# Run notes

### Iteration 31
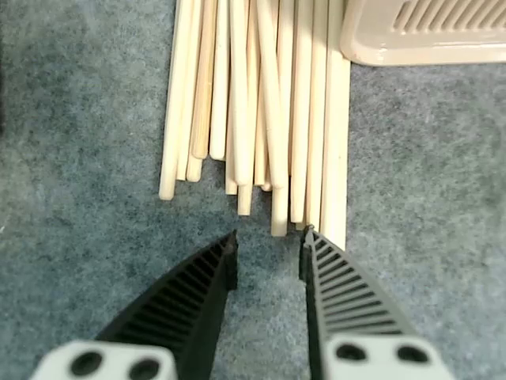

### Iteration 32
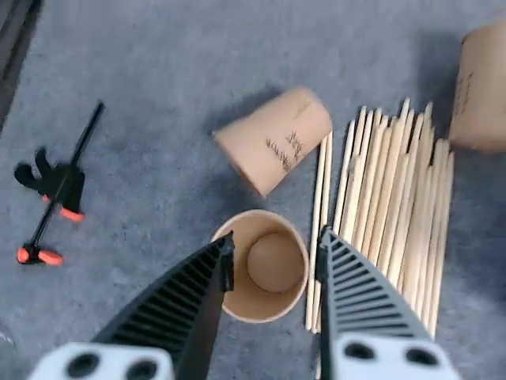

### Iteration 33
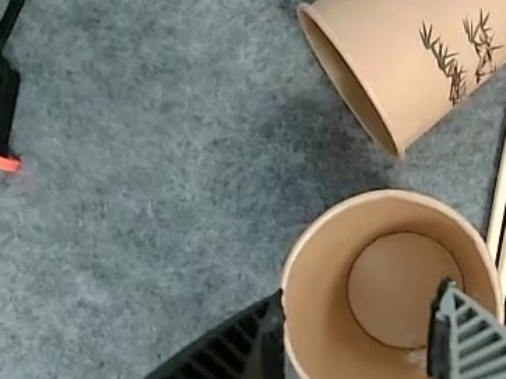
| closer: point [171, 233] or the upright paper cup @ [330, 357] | The upright paper cup @ [330, 357] |
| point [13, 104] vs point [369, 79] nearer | Point [369, 79] |
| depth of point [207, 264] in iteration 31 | 11.3 centimeters |
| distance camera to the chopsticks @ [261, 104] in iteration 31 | 13.3 centimeters |
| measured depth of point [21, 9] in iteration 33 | 35.5 centimeters |
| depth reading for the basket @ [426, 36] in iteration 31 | 12.3 centimeters |
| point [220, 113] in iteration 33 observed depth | 31.5 centimeters |
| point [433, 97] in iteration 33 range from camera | 23.3 centimeters |
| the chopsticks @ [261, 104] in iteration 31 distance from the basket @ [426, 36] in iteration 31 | 6.1 centimeters |
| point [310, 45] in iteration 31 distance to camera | 13.3 centimeters |
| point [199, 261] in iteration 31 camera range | 11.5 centimeters |
